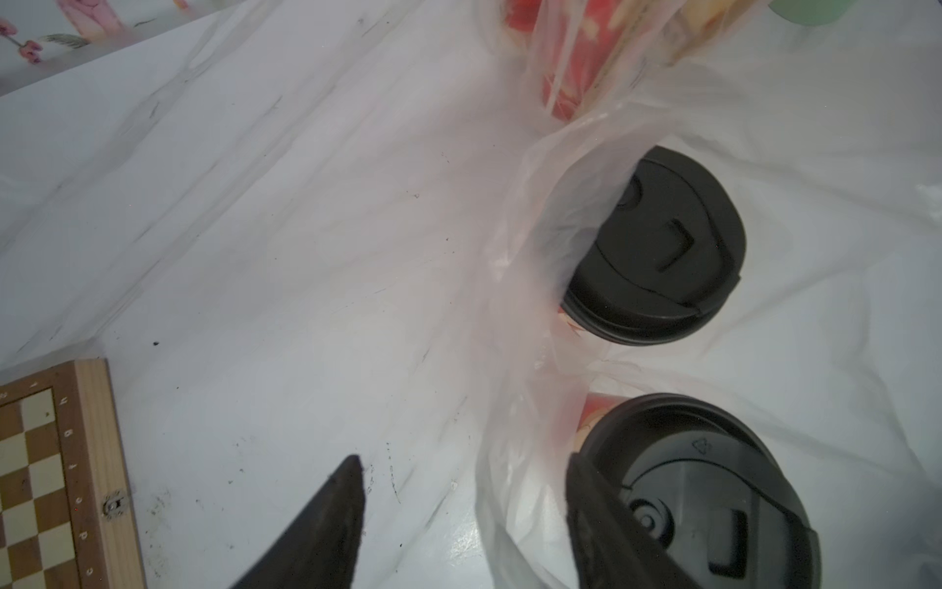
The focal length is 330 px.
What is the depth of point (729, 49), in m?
0.350
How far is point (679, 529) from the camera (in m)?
0.118
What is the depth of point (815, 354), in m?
0.303
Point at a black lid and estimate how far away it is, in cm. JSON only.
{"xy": [655, 277], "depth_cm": 13.5}
